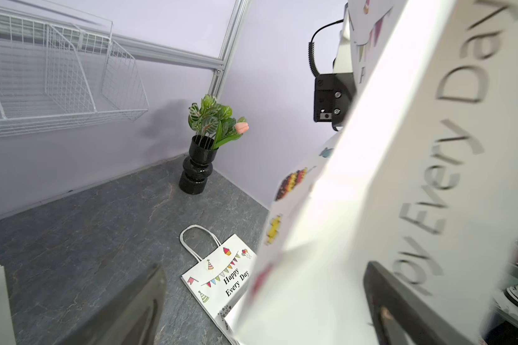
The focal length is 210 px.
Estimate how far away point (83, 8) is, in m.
0.415
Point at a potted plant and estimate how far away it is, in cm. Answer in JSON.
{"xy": [217, 128], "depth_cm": 67.9}
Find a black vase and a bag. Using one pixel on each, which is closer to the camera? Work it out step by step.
Black vase: pixel (198, 168), depth ~ 70.9 cm
Bag: pixel (214, 280), depth ~ 52.9 cm
Depths: 52.9 < 70.9
Closer to the camera: bag
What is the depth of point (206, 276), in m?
0.529
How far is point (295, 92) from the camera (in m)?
0.757
